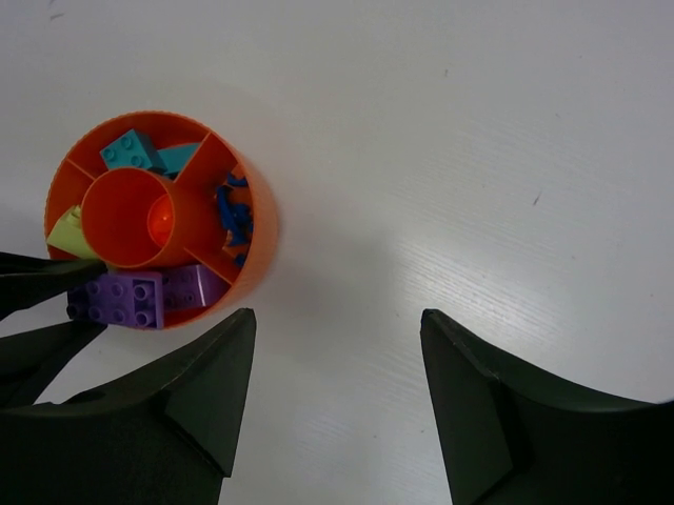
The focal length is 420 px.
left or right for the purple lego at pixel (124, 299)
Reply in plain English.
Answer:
Left, that's it.
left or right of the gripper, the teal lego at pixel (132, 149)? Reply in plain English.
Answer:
Left, that's it.
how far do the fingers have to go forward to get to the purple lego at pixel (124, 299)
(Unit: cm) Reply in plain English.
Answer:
6.3 centimeters or so.
